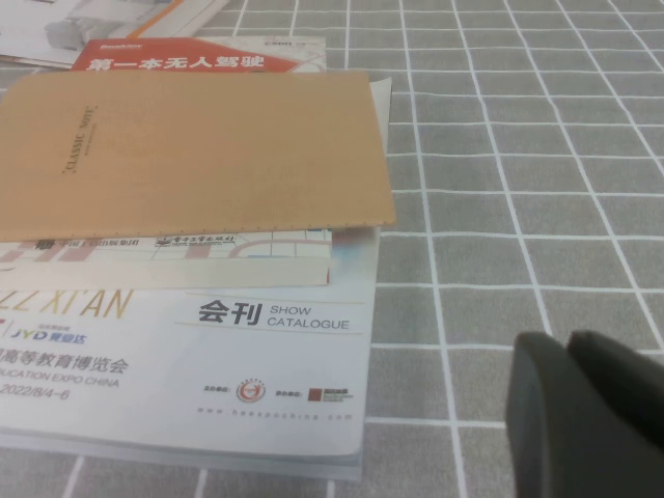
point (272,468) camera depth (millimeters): 231
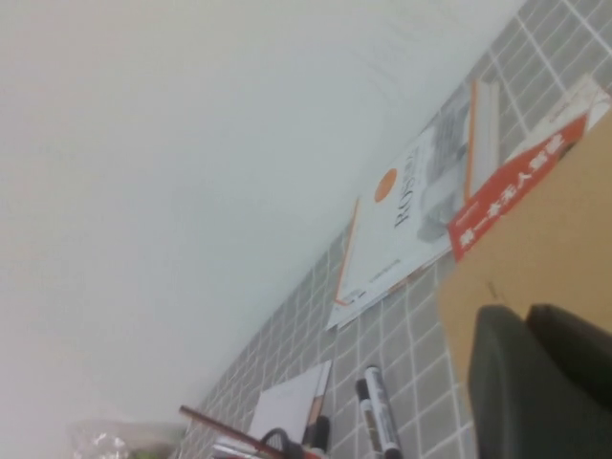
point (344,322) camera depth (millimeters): 718
